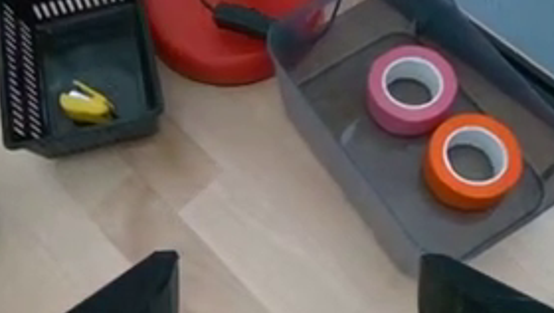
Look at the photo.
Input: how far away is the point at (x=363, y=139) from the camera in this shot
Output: Close to 18.8in.
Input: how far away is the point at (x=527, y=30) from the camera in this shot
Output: Close to 60.3in.
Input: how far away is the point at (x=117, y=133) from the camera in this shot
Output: Close to 18.0in.
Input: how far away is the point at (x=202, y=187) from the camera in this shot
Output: Close to 18.5in.
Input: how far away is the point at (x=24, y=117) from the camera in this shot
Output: Close to 18.2in.
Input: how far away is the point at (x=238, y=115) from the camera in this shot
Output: Close to 19.5in.
